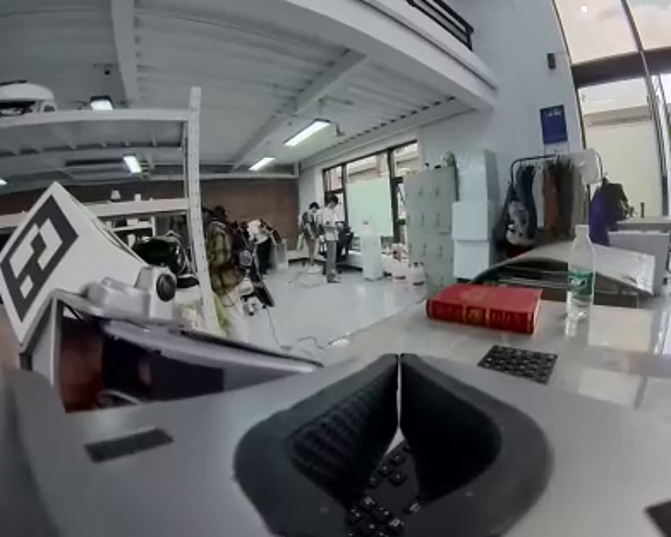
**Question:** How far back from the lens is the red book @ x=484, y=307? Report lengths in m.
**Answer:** 0.54

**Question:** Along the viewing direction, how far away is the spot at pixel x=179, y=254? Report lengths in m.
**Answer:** 1.38

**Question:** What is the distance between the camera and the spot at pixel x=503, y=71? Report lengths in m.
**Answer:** 2.31

